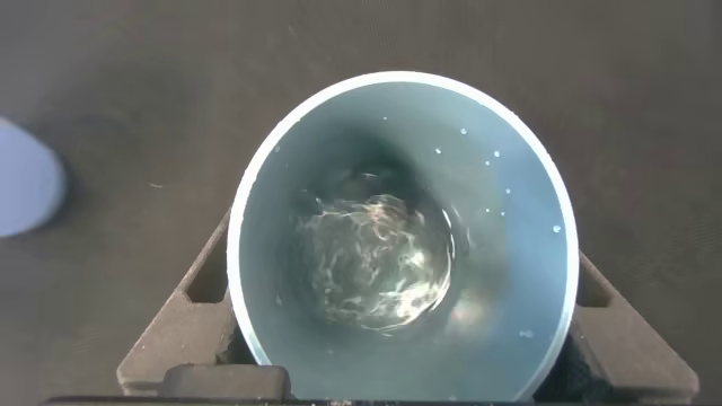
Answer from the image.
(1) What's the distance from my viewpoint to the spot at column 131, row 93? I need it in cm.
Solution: 20.4 centimeters
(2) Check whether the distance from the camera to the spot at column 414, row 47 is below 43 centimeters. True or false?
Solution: true
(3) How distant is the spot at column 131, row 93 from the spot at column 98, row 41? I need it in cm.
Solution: 4.0 centimeters
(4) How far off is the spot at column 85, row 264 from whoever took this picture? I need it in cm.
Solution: 19.2 centimeters
